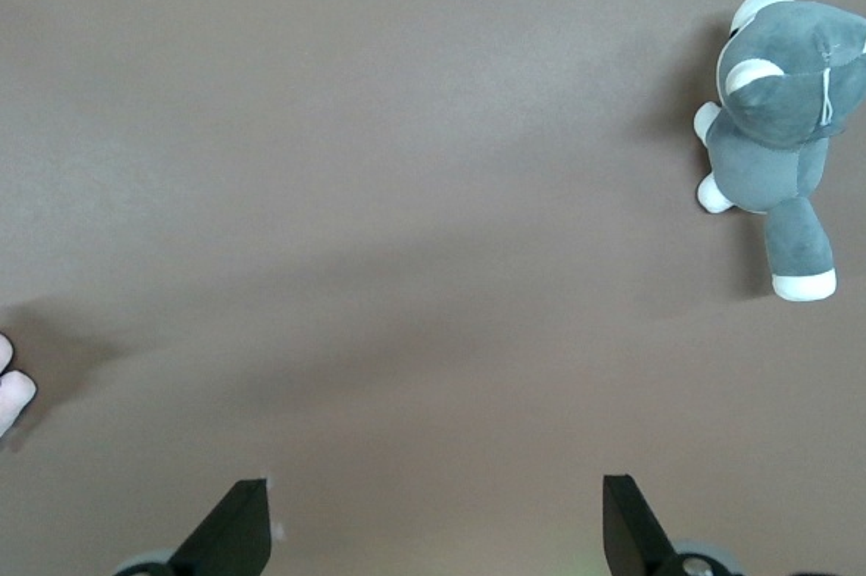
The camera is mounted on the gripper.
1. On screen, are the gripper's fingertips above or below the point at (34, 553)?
above
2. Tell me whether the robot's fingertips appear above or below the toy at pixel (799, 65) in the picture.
below
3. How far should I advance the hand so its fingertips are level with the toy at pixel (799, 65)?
11.1 in
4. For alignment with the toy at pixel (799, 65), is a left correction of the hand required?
no
